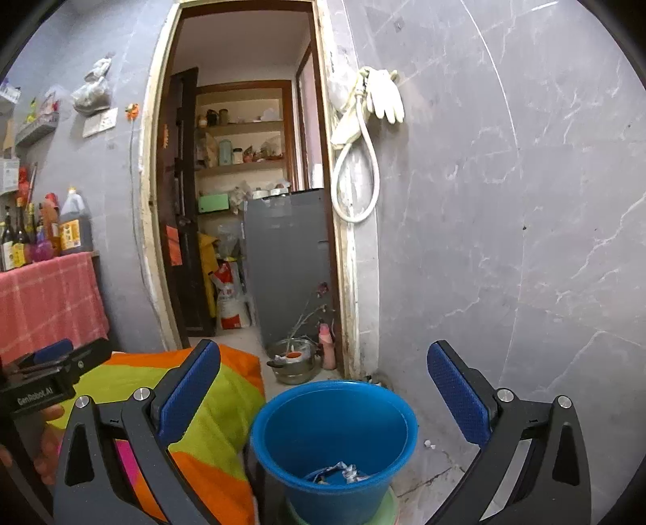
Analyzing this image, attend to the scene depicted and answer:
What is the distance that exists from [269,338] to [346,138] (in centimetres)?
101.3

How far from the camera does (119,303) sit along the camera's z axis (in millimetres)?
679

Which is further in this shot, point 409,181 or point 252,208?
point 252,208

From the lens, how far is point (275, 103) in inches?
75.33

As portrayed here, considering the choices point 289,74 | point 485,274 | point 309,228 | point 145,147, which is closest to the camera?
point 485,274

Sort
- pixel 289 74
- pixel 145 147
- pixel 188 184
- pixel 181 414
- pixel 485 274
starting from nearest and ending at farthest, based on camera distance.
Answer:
pixel 181 414
pixel 485 274
pixel 145 147
pixel 188 184
pixel 289 74

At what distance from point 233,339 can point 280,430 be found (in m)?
1.262

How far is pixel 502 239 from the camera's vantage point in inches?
15.76

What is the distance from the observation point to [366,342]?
39.40 inches

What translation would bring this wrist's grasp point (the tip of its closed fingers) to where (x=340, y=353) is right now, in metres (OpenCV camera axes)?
(0.088, 0.341, 0.945)

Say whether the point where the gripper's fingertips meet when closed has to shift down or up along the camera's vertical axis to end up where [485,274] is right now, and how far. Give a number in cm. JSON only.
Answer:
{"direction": "up", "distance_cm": 2.7}

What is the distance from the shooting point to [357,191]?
2.869 feet

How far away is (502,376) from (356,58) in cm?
121.0

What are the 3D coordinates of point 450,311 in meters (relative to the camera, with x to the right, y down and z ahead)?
(0.338, 0.111, 0.580)

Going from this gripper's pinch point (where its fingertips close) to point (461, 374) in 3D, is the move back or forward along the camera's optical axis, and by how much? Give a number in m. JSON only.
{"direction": "back", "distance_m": 0.050}

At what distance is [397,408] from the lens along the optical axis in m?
0.378

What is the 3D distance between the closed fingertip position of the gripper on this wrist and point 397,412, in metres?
0.353

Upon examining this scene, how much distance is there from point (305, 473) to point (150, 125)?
1.169 meters

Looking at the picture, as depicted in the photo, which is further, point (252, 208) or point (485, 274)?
point (252, 208)

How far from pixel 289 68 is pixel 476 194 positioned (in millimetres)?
2223

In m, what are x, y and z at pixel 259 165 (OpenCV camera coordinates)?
(-0.528, -0.894, 1.959)

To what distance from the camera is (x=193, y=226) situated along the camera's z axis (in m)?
1.475

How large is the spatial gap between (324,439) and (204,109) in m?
2.468

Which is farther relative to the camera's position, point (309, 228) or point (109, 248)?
point (309, 228)

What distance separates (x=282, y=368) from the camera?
1.045m

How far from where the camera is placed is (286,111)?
1838mm

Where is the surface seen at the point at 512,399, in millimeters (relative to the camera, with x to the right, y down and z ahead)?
(67, 46, 59)
